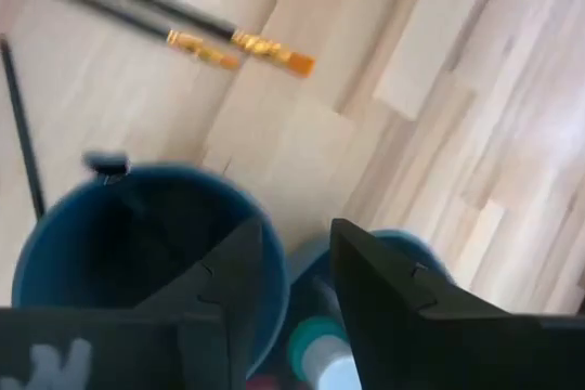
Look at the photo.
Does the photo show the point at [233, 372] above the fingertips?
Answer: No.
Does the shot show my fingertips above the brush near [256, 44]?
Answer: No.
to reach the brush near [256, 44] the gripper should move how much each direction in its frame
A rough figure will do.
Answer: 20 millimetres left / 69 millimetres up / 157 millimetres forward.
